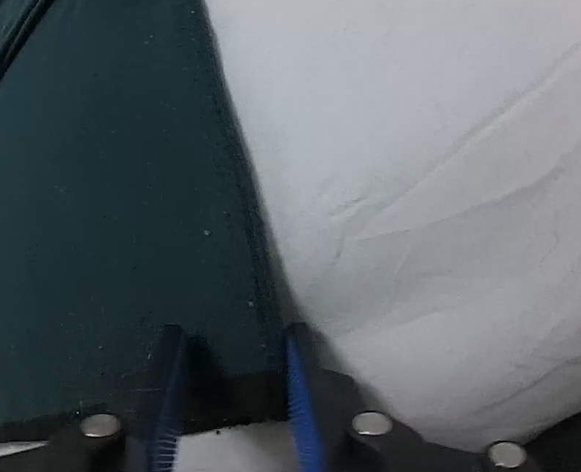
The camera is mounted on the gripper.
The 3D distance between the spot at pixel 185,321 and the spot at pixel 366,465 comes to 8 cm.
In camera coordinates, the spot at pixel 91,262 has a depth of 18 cm.
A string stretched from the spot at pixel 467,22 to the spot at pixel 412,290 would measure 8 cm.
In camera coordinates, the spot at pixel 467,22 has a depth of 12 cm.
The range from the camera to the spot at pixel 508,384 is 9 cm.
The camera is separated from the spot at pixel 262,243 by 13 cm.
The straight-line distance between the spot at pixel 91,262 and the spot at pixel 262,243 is 9 cm.
